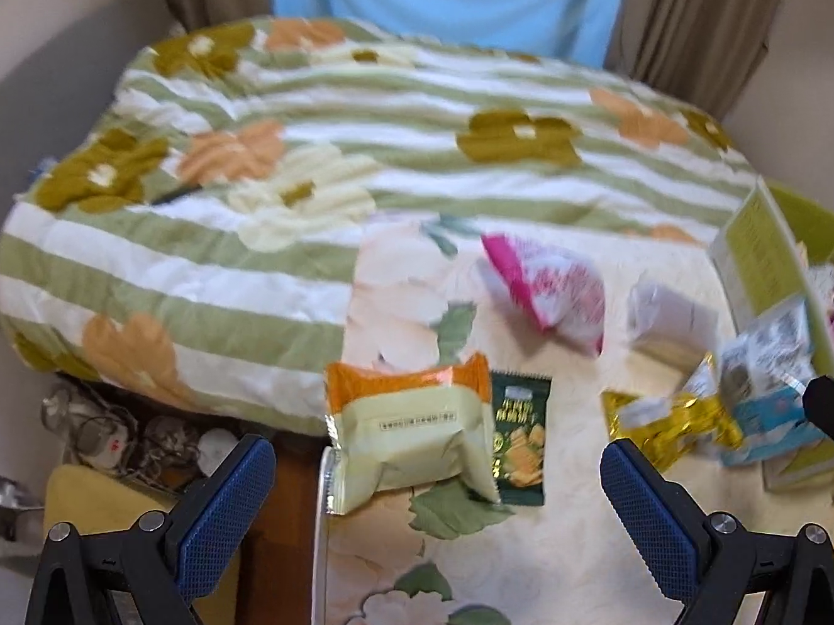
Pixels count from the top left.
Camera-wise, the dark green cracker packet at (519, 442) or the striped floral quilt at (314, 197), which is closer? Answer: the dark green cracker packet
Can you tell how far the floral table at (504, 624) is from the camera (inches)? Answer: 9.0 in
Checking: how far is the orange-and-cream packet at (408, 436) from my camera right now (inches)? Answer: 9.5 in
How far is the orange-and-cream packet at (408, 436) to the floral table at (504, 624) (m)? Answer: 0.170 m
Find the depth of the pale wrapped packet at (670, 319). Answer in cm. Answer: 33.0 cm
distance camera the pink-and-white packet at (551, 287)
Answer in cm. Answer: 29.7 cm
